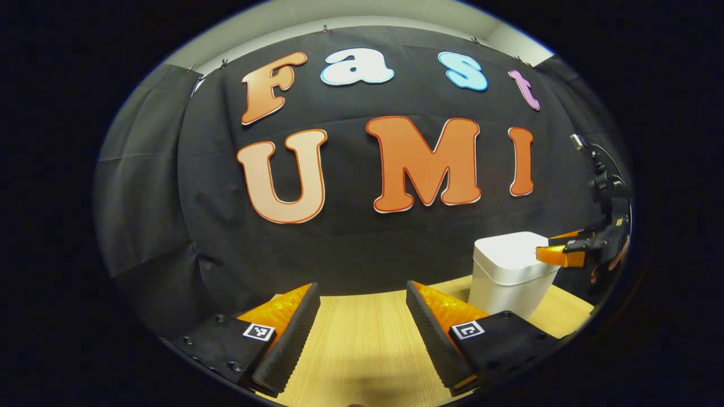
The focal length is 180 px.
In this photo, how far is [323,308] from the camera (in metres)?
0.583

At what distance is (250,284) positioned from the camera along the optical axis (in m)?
0.586

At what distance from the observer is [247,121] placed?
1.563ft

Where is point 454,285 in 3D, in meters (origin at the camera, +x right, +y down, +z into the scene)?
(0.387, 0.373, 0.618)

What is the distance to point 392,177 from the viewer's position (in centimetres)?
50.2

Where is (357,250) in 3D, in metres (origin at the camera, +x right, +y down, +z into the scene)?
(-0.012, 0.160, 0.568)

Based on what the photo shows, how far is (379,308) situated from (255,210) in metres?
0.589

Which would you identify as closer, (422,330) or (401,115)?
(422,330)

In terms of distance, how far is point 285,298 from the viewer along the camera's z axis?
11.0 centimetres

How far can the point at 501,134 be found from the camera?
0.464 meters

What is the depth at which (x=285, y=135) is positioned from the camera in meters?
0.483

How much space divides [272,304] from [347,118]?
523 mm

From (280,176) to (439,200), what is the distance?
0.495m

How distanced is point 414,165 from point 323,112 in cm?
32.6

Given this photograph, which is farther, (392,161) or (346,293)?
(346,293)

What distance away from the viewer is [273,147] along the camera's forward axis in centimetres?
48.9

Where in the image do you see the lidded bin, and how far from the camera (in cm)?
(509,271), 23.7 cm

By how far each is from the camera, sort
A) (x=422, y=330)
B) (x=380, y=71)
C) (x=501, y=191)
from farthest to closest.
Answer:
(x=501, y=191) > (x=380, y=71) > (x=422, y=330)
